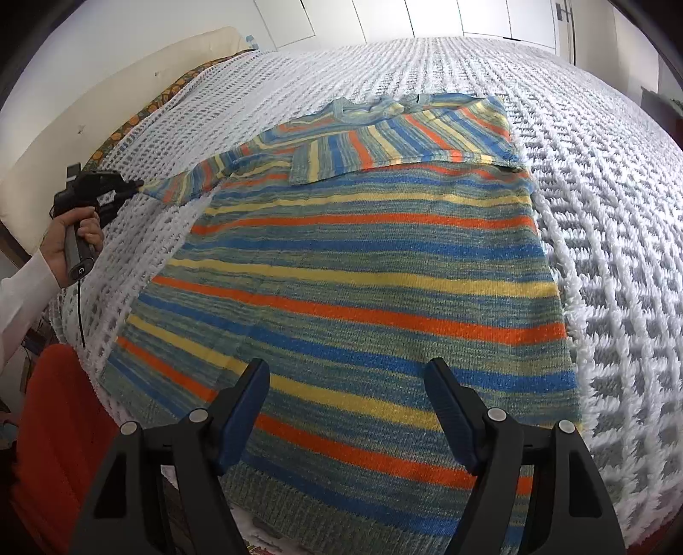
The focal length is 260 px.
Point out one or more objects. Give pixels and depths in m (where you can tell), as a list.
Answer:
- striped knit sweater (363, 273): 0.180 m
- cream headboard (107, 107)

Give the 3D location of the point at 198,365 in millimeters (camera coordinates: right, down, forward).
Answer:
(-111, 54, 172)

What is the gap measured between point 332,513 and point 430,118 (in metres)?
0.408

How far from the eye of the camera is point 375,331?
15.3 centimetres

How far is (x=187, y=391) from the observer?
0.162 metres

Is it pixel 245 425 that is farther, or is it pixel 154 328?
pixel 154 328

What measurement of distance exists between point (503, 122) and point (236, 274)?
1.180 ft

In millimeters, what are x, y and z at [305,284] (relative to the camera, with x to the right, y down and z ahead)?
(-28, -6, 189)

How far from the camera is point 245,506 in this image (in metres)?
0.109

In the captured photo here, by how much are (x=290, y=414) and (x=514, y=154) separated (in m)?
0.316

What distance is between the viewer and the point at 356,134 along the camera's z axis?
305 millimetres

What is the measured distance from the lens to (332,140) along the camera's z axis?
31.0cm

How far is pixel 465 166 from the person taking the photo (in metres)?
0.220

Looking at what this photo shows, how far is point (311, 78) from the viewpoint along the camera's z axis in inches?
23.53

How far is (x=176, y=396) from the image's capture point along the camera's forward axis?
0.162 meters

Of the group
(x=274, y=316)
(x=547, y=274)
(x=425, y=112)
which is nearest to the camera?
(x=547, y=274)

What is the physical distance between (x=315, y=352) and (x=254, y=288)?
8.1 centimetres

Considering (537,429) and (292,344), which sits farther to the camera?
(292,344)
